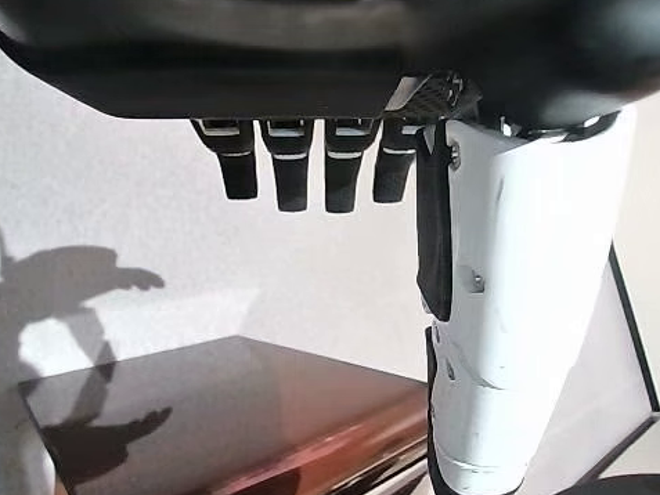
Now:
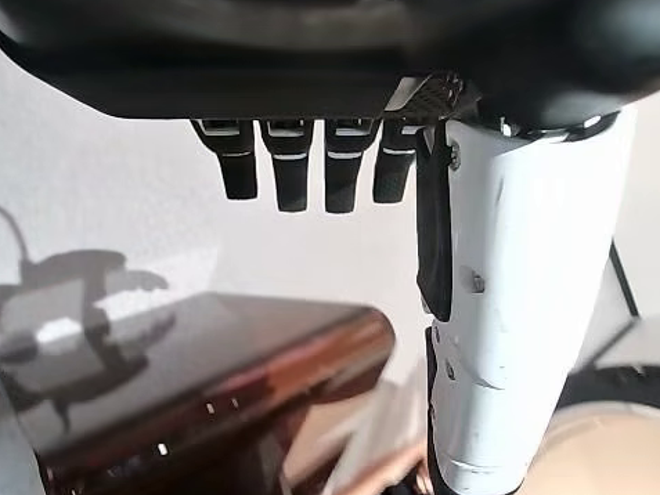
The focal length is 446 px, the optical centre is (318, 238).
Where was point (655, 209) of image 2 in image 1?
out of view
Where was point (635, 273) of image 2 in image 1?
[658, 366]
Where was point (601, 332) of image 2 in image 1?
[620, 425]
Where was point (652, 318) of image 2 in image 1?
out of view
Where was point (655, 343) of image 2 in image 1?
out of view
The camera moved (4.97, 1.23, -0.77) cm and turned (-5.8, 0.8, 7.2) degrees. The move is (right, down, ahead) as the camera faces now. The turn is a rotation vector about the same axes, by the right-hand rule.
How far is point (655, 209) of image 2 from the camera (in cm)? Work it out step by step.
Match in image 1: out of view, so can't triangulate
Depth ≈ 134.4 cm
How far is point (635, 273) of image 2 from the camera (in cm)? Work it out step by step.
Match in image 1: (658, 366)
Lens distortion: small
Without the rotation = (658, 366) rotated by (5.8, -0.8, -7.2) degrees = (652, 276)
Disparity in x = 652 - 635 = 17 px
Pixels from centre = 652 - 318 = 334 px
Depth = (focal length * move right - pixels from centre * move ahead) / disparity = (446 * 4.97 - 334 * (-0.77)) / 17 = (2216.62 - (-257.18)) / 17 = 2473.8 / 17 = 145.5 cm
